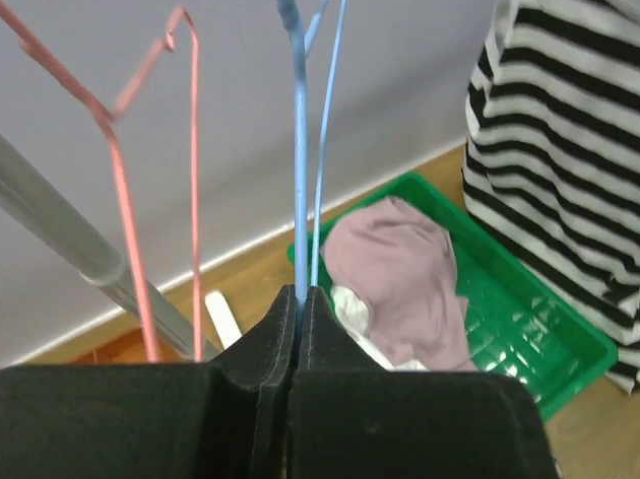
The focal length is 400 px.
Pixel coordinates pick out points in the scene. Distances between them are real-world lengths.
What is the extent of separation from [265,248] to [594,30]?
0.506m

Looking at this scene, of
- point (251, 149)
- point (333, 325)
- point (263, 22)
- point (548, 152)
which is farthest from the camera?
point (251, 149)

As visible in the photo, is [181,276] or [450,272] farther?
[181,276]

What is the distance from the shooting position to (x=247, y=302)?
2.039 ft

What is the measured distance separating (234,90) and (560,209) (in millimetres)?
434

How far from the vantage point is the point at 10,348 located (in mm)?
602

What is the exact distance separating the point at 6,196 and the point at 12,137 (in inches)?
12.24

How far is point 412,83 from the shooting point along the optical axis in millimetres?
591

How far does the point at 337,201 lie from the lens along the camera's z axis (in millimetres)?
702

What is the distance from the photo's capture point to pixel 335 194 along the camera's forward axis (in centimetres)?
69.3

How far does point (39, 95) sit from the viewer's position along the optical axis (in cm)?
38.0

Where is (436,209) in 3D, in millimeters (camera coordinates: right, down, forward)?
(180, -46, 616)

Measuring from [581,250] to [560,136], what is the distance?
15.7 cm

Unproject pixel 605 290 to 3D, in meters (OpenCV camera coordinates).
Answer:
(0.345, 0.062, 0.472)

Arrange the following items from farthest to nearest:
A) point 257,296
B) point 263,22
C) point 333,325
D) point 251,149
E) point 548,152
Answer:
1. point 257,296
2. point 251,149
3. point 548,152
4. point 263,22
5. point 333,325

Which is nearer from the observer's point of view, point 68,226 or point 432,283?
point 68,226

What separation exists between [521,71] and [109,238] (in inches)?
21.84

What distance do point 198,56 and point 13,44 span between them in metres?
0.159

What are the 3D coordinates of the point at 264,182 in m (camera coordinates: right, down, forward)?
(-0.083, -0.086, 0.600)

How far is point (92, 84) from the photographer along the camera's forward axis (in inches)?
15.42

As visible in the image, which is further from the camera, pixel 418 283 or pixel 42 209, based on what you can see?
pixel 418 283

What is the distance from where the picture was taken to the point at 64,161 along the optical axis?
0.437 metres

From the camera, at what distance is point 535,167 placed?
1.669ft
